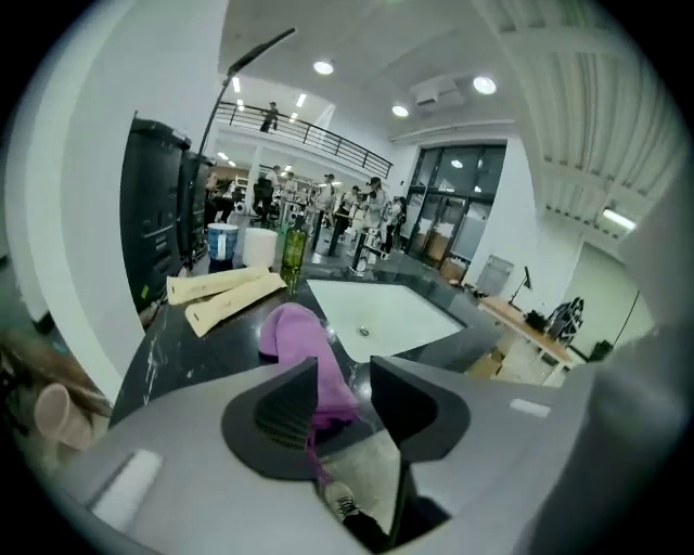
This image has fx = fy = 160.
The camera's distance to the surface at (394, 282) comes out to 0.62 meters.
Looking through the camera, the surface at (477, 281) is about 3.45 meters away.
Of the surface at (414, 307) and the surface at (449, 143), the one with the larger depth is the surface at (449, 143).
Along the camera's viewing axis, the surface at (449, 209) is 4.36 meters out.
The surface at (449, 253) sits 4.34 meters from the camera.
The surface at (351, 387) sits 0.17 meters from the camera.
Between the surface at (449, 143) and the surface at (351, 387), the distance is 6.84 meters.
